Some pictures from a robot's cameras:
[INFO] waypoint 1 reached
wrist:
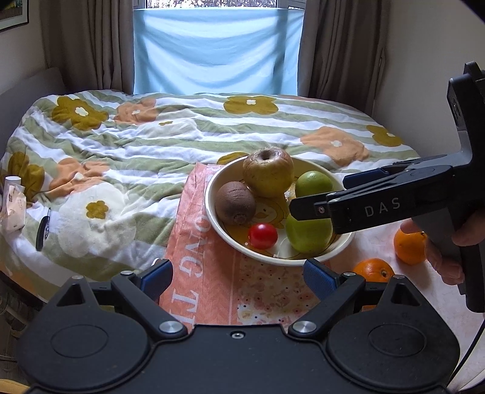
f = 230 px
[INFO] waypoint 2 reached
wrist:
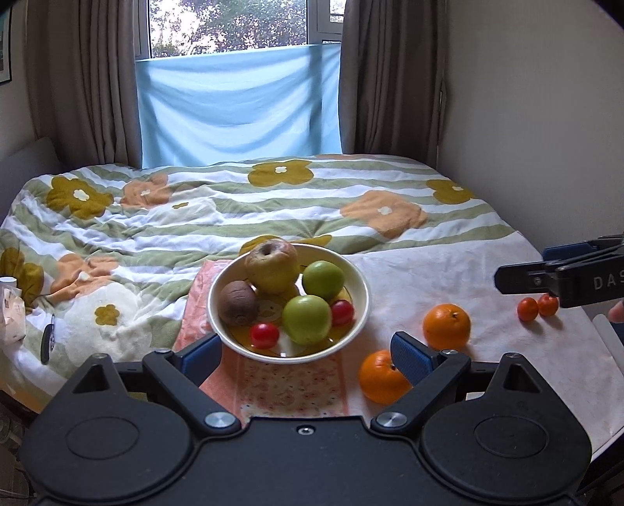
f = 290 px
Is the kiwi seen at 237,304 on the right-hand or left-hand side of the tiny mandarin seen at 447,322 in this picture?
Left.

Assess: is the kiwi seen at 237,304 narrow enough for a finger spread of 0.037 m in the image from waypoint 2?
Nope.

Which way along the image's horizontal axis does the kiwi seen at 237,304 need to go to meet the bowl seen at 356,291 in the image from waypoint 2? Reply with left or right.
Right.

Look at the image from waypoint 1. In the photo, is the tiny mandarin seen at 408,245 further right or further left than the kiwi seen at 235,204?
Right.

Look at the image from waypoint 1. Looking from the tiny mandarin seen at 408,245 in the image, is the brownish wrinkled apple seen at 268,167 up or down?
Up.

